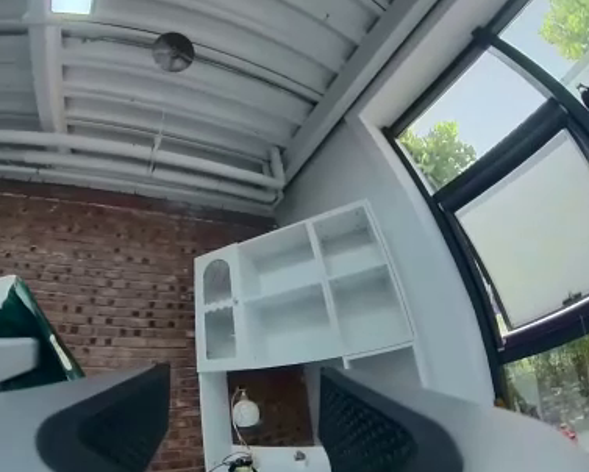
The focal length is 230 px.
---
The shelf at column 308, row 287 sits 1044 millimeters from the camera.
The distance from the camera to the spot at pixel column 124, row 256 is 1236 millimeters.
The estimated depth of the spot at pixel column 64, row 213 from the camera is 1106 millimeters.
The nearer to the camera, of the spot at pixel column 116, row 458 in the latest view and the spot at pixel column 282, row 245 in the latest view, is the spot at pixel column 116, row 458 in the latest view.
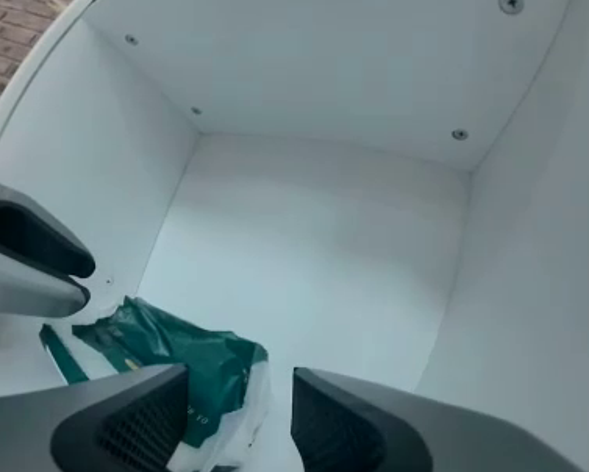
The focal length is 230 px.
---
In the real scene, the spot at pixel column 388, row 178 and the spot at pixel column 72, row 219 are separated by 354 millimeters, point to point.
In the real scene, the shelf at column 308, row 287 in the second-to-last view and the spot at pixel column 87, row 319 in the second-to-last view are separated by 1222 millimeters, point to point.
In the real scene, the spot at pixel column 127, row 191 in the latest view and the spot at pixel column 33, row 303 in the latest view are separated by 207 millimeters, point to point.
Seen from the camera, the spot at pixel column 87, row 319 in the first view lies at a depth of 934 millimeters.
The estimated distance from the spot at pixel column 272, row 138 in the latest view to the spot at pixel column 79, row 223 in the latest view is 266 millimeters.
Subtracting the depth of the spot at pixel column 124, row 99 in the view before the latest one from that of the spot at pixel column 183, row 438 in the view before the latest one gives -263 millimeters.
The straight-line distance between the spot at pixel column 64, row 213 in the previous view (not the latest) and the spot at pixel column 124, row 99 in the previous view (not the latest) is 873 millimeters.
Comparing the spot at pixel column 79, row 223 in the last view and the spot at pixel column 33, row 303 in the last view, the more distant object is the spot at pixel column 79, row 223 in the last view.
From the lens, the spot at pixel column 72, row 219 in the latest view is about 190 millimeters away.
